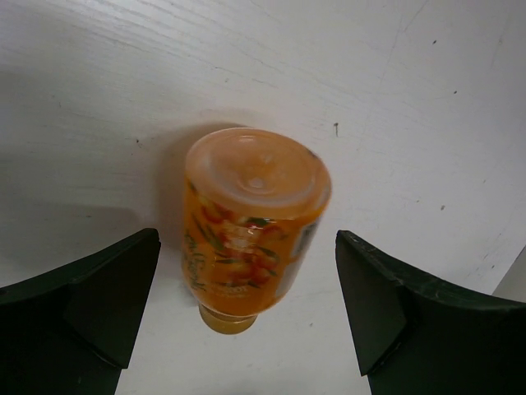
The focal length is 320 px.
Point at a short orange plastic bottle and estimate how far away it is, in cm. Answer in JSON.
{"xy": [251, 215], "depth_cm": 11.5}
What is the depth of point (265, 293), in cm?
14.0
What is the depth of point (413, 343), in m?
0.074
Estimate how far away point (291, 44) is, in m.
0.169
